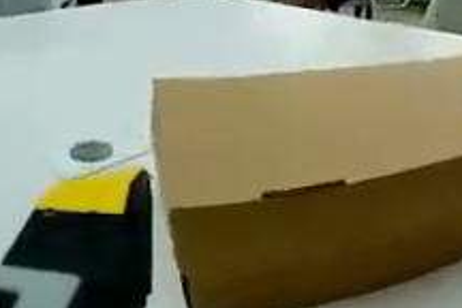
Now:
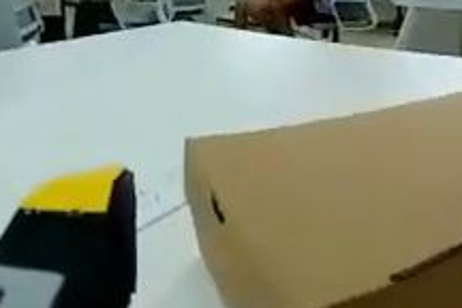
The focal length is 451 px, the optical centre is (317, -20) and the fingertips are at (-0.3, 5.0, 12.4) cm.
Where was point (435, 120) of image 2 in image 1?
[386, 83]
